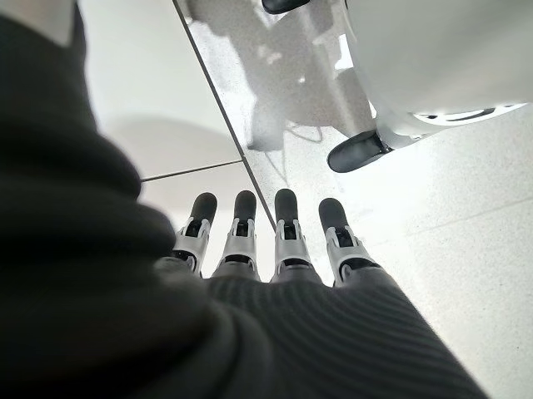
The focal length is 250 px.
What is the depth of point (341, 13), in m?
0.498
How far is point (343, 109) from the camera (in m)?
0.530
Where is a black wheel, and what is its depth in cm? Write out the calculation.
Pixel: (361, 149)
Endpoints: (350, 138), (364, 164)
Span in pixels = sqrt((364 - 350)^2 + (164 - 138)^2) = 30 px
Physical span ≈ 6.2 cm
Depth = focal length * physical span / span in pixels = 250 * 6.2 / 30 = 51.7 cm
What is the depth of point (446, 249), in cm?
53.0
